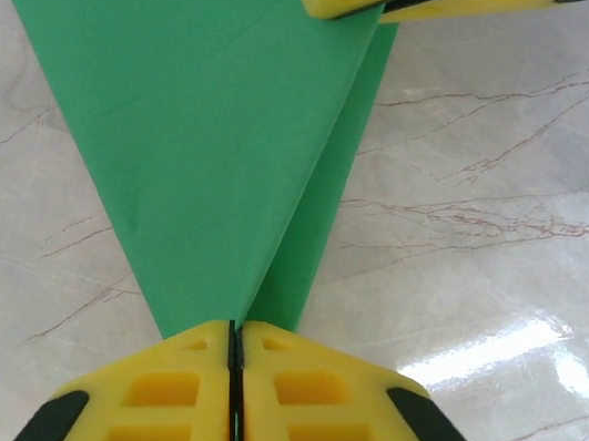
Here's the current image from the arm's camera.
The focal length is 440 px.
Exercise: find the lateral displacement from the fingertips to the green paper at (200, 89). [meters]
0.009 metres left
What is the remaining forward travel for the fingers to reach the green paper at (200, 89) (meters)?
about 0.039 metres
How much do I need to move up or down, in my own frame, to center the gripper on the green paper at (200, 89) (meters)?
0.045 metres up
